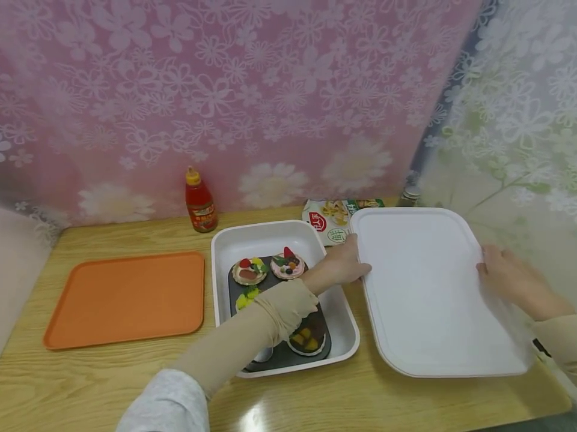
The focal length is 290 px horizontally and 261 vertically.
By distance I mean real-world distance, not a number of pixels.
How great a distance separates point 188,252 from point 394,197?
2.075ft

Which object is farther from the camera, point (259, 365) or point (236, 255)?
point (236, 255)

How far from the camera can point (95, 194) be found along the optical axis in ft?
2.185

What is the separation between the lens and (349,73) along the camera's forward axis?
1.840 ft

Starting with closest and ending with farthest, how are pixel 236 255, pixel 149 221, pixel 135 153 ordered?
pixel 135 153 < pixel 236 255 < pixel 149 221

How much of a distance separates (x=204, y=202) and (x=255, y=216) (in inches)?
6.77

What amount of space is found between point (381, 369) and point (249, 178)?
523 millimetres

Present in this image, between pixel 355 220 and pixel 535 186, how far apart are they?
322 millimetres

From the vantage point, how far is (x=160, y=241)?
736 mm

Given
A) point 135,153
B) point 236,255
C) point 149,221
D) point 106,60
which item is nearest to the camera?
point 106,60

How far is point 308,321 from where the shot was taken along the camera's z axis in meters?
0.518

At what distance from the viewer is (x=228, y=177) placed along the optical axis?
698mm

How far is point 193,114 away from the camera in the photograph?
54.0 cm

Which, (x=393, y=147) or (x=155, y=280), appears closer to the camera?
(x=155, y=280)

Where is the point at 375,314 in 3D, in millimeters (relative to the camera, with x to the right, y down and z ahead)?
(148, 187, 506)

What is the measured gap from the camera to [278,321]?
38.2cm

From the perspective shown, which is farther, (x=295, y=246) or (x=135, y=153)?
(x=295, y=246)

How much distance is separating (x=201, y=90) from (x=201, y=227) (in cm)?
37.6

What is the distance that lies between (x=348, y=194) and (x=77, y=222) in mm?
754

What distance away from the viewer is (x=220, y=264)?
0.660 metres

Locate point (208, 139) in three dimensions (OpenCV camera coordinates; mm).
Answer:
(-166, -176, 592)

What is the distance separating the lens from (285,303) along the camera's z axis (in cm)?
38.7

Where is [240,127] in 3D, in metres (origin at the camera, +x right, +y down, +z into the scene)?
(-0.099, -0.202, 0.588)
